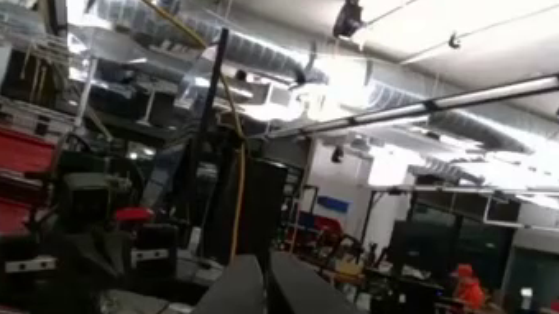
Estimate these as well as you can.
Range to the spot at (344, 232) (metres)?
Close to 5.278 metres.
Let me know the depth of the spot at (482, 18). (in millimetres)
Maybe 4163 millimetres.
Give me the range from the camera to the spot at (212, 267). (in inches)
Depth: 51.7 inches.
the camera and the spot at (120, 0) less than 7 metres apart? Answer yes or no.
yes
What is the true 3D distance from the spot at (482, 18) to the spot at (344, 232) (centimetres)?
I'd say 221.4 centimetres.
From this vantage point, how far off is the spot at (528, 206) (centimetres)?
Roughly 541.2 centimetres.
